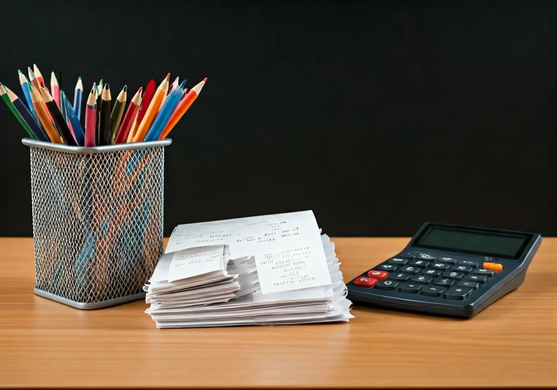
Q1. What's the z-distance of the red pencil seen at x=91, y=117 from the camera?
A1. roughly 0.598 metres

Q2. The black pencil seen at x=105, y=115: less than 1 metre from camera? Yes or no?
A2. yes

Q3. Report the depth value at the pencil holder.
A3. roughly 0.615 metres

Q4. What's the depth of the calculator in this frame?
A4. roughly 0.646 metres

Q5. Tell me how far into the scene the spot at x=322, y=327 sits, measured from the camera.
A5. roughly 0.591 metres

Q6. I'd like to know the distance between the red pencil seen at x=91, y=117 and the black pencil seen at x=105, y=115.
A6. roughly 0.013 metres

Q7. What's the distance between the pencil holder seen at x=97, y=220 and the colored pencil seen at x=151, y=110?
A7. roughly 0.076 metres

Q8. distance from camera to the colored pencil seen at x=151, y=110?
A8. roughly 0.627 metres

